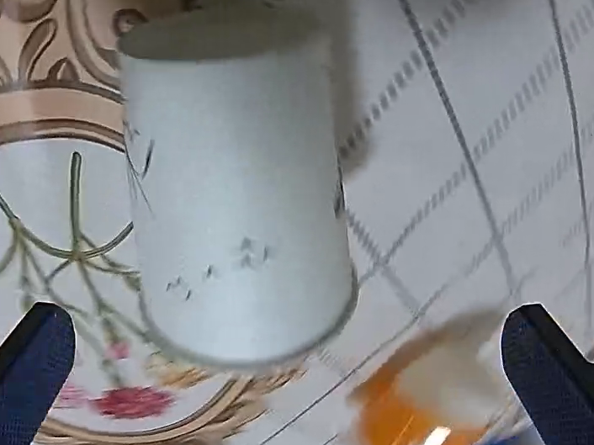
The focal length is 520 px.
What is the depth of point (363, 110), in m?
0.182
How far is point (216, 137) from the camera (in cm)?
11.1
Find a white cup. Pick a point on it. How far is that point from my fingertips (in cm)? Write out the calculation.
Where the fingertips would meet: pixel (289, 302), depth ≈ 12.9 cm
White cup: pixel (236, 203), depth ≈ 11.7 cm
Ahead = object depth − fingertip depth = 11.7 − 12.9 = -1.2 cm
Right of the fingertips ≈ -1.2 cm
Down from the fingertips ≈ -2.7 cm
Total distance = √(ahead² + right² + down²) = √((-1.2)² + (-1.2)² + (-2.7)²) = 3.2 cm
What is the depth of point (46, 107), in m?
0.152
